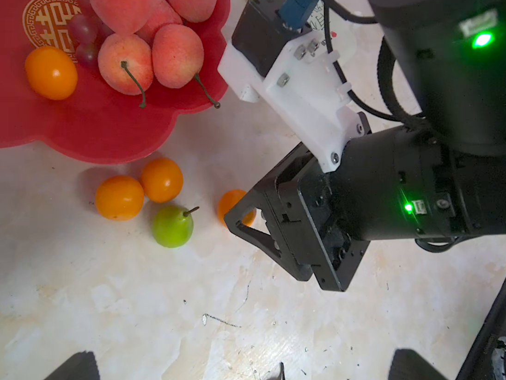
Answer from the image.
If the green fruit near (x=173, y=221) moves to the left, does it get farther from the gripper? Answer yes or no. Yes
Do the jaws appear to the left of the orange ball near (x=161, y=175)? Answer yes or no. No
